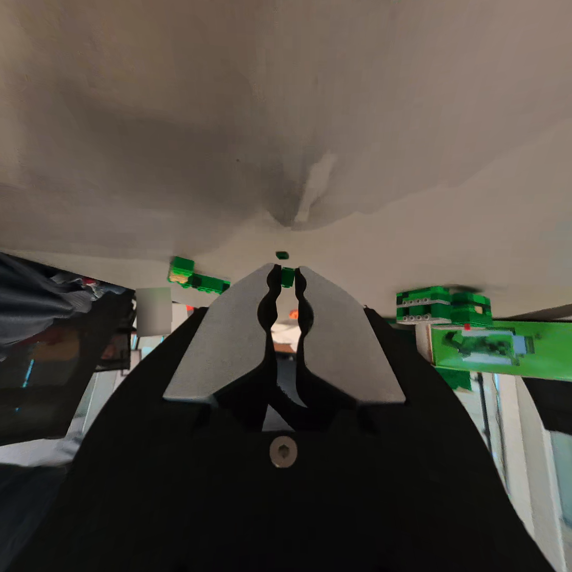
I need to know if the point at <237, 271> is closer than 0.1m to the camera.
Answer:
no
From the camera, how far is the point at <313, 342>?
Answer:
roughly 0.080m
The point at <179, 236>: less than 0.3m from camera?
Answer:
yes
